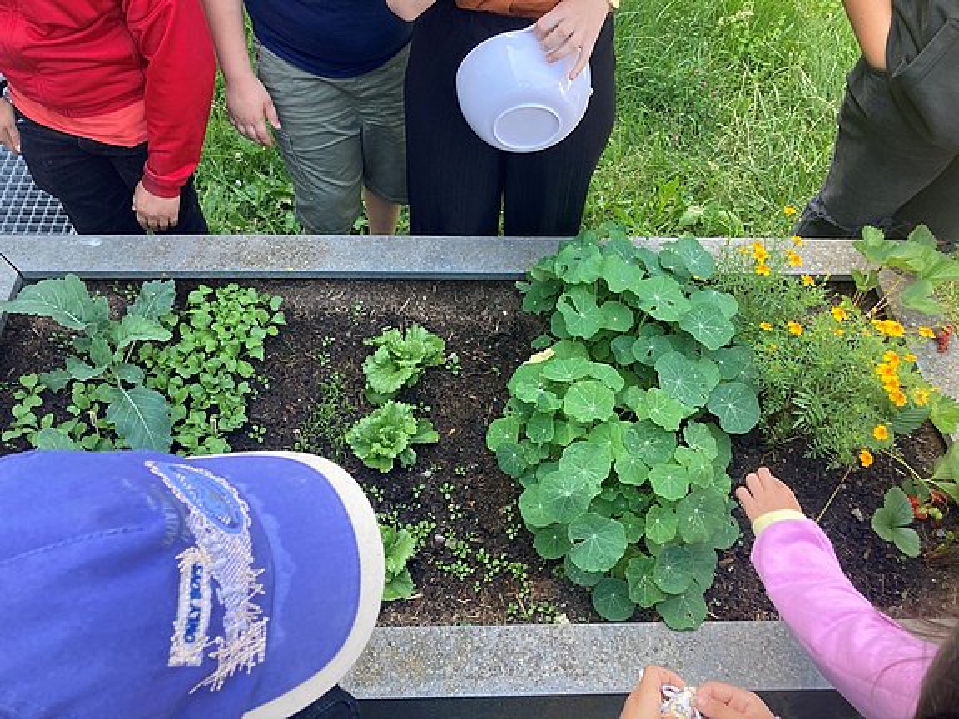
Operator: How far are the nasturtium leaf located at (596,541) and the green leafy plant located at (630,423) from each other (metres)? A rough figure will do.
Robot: 0.2 m
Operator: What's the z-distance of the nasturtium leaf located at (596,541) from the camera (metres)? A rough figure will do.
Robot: 2.1 m
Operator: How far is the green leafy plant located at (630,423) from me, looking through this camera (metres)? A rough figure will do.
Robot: 2.2 m
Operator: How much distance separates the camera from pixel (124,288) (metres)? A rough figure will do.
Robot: 2.4 m
